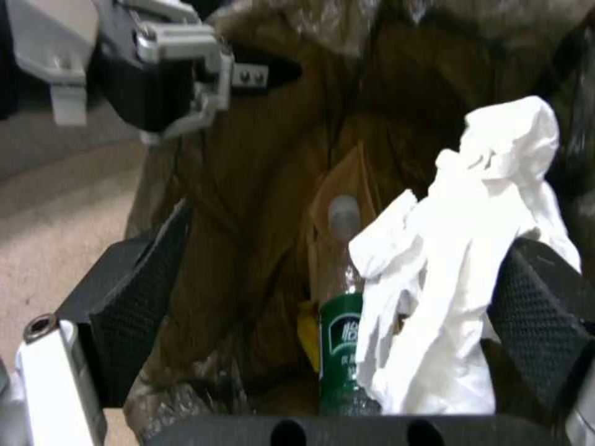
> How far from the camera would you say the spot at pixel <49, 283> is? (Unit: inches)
That's 25.8 inches.
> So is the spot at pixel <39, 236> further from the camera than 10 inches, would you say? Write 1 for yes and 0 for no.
1
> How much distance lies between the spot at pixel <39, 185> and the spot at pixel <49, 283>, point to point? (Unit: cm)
Straight line: 28.2 centimeters.
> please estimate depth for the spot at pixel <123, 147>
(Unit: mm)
Looks like 804 millimeters.
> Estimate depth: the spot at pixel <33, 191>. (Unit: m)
The depth is 0.801 meters.
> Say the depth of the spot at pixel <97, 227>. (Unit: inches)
The camera is 27.9 inches from the spot at pixel <97, 227>.
